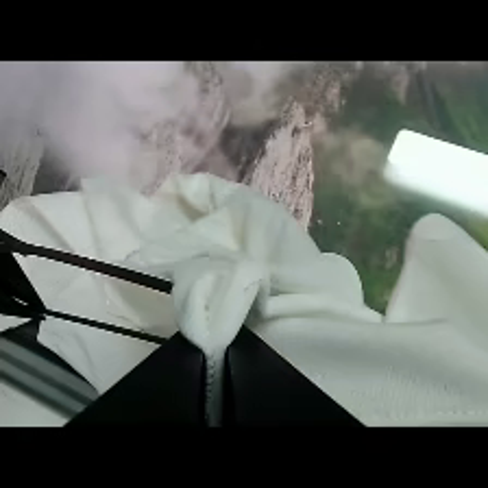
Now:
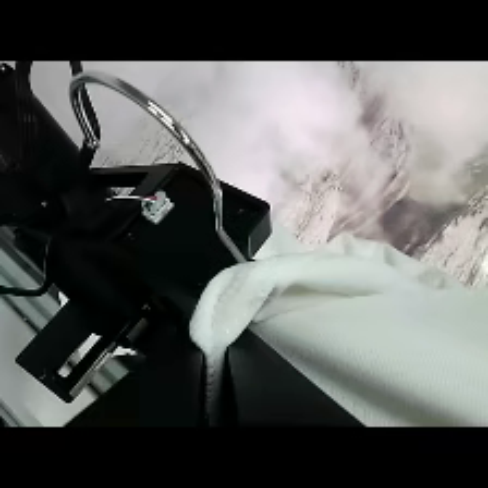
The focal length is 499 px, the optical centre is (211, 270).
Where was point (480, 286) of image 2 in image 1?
[301, 184]
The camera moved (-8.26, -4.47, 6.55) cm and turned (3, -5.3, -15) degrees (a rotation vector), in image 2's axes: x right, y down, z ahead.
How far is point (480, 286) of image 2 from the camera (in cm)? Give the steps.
Same point in image 1: (301, 184)
Lens distortion: small
Corrected for the turn = (301, 184) rotated by (-3, 5.3, 15) degrees = (365, 241)
Parallax in x = 365 - 480 = -115 px
Pixels from centre = 365 - 211 = 154 px
Depth = (focal length * move right - pixels from centre * move ahead) / parallax = (499 * (-8.26) - 154 * 6.55) / (-115) = (-4121.74 - 1008.7) / (-115) = -5130.44 / (-115) = 44.6 cm
